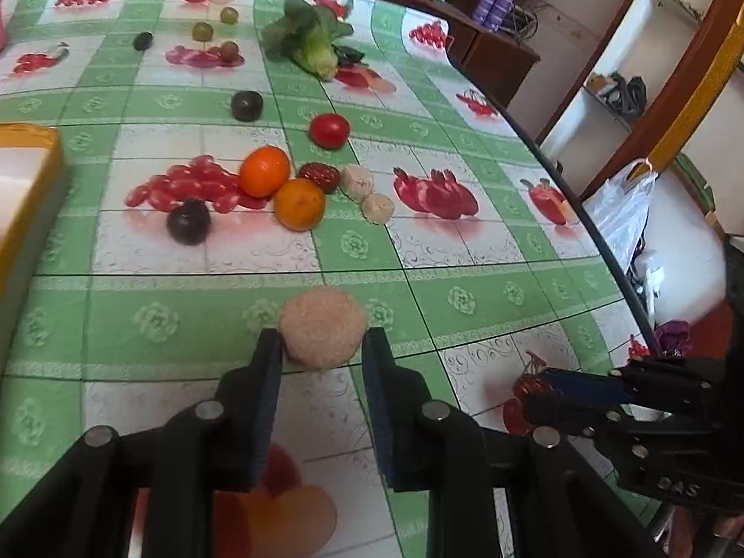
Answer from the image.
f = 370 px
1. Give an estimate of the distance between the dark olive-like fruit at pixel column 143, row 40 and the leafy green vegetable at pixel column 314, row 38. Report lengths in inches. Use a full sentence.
The Euclidean distance from the dark olive-like fruit at pixel column 143, row 40 to the leafy green vegetable at pixel column 314, row 38 measures 7.5 inches.
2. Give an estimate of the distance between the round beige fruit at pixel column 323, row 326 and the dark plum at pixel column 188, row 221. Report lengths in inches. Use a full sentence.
The Euclidean distance from the round beige fruit at pixel column 323, row 326 to the dark plum at pixel column 188, row 221 measures 4.5 inches.
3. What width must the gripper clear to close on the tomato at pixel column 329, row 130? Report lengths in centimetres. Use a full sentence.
The tomato at pixel column 329, row 130 is roughly 3.4 centimetres across.
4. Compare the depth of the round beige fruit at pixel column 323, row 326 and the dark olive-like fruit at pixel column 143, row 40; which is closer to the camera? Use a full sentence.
Of the round beige fruit at pixel column 323, row 326 and the dark olive-like fruit at pixel column 143, row 40, the camera is closer to the round beige fruit.
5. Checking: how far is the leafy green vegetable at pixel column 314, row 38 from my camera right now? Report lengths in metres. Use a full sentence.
Looking through the camera, the leafy green vegetable at pixel column 314, row 38 is about 0.366 metres away.
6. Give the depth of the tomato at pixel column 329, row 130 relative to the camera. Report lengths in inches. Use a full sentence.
The depth of the tomato at pixel column 329, row 130 is 11.2 inches.
